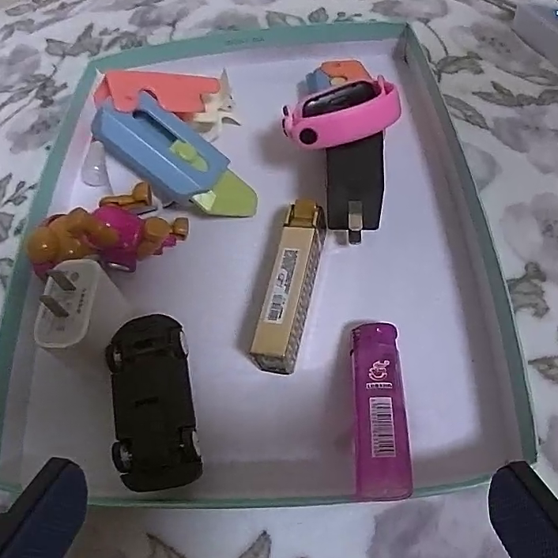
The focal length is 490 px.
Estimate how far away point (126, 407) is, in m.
0.189
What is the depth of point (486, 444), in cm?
19.3
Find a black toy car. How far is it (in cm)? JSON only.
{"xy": [154, 417], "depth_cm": 18.4}
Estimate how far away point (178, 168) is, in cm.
22.0
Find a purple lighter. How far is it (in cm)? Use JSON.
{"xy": [382, 449], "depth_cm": 16.3}
